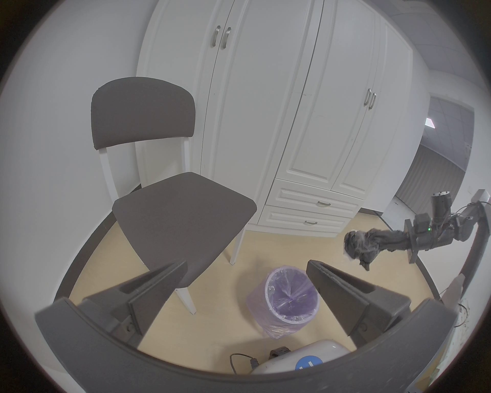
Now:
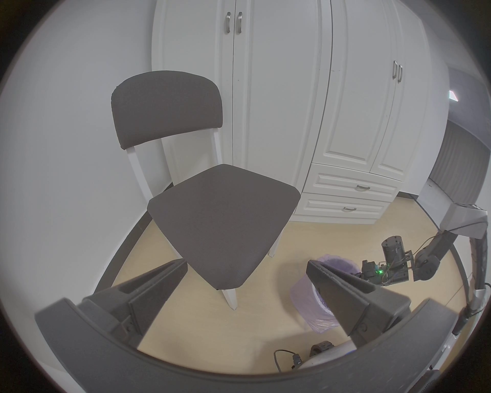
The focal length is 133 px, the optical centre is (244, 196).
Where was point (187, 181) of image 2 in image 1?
[152, 186]
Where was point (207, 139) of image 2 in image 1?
[177, 147]
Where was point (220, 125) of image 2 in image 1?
[191, 135]
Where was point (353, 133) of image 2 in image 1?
[316, 154]
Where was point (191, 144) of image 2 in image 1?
[162, 149]
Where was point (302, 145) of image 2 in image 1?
[267, 161]
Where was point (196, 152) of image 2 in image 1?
[166, 157]
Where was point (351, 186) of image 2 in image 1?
[312, 202]
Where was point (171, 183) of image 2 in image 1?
[139, 185]
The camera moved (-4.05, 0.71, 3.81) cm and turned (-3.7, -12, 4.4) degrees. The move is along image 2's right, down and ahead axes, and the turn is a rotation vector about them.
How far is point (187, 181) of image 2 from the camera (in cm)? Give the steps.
In image 1: (152, 186)
Lens distortion: too large to triangulate
Depth by eye ≈ 45.0 cm
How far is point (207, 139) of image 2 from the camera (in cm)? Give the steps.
In image 1: (177, 147)
Lens distortion: too large to triangulate
Depth by eye ≈ 59.1 cm
